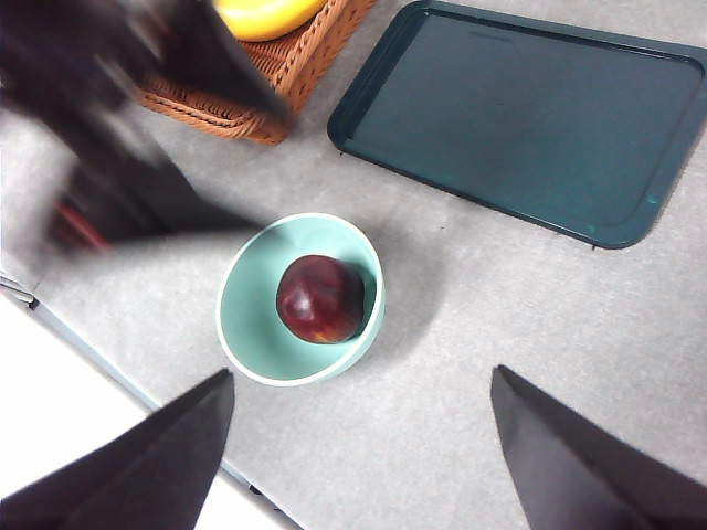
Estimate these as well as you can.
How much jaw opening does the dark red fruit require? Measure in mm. Approximately 57 mm
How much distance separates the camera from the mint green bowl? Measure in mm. Approximately 338 mm
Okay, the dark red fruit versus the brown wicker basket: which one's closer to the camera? The dark red fruit
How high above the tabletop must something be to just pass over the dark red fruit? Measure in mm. Approximately 67 mm
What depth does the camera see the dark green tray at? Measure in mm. Approximately 358 mm
